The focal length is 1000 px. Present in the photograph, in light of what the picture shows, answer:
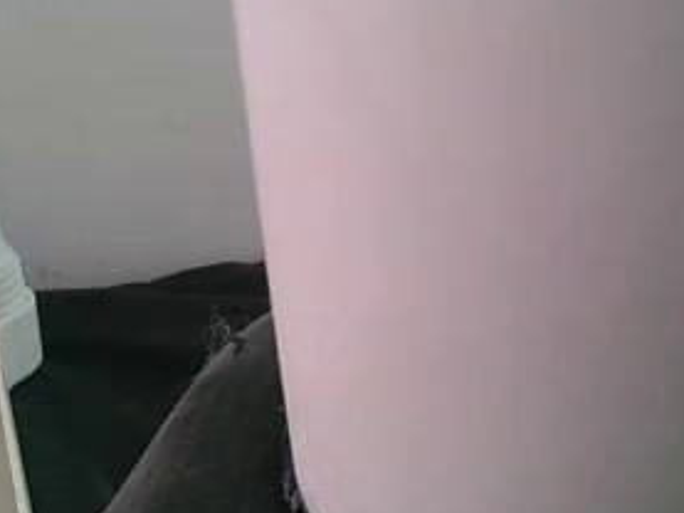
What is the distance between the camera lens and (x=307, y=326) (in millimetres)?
58

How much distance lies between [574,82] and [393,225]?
1.2cm

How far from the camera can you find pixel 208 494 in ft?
0.21

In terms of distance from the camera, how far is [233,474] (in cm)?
6.5

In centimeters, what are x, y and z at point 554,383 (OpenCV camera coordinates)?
(1.1, 0.7, 5.2)

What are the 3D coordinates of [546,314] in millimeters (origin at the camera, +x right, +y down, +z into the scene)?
(11, 3, 51)

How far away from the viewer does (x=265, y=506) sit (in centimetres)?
6.4

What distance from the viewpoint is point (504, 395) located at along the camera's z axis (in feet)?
0.17

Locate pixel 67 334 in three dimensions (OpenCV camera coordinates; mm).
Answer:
(-150, 43, 562)

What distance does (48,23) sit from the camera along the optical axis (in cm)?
50.5

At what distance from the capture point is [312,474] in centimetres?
6.3

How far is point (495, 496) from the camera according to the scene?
5.5cm

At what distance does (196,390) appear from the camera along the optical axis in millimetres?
75
